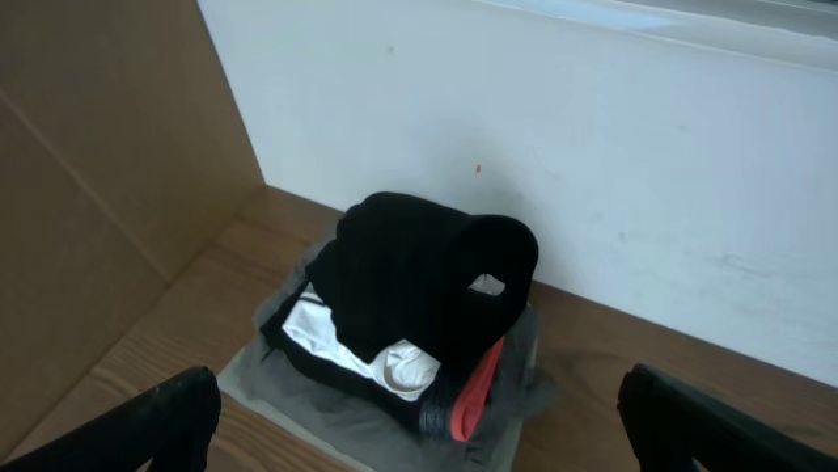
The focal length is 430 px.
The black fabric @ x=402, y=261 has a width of 22.3 centimetres.
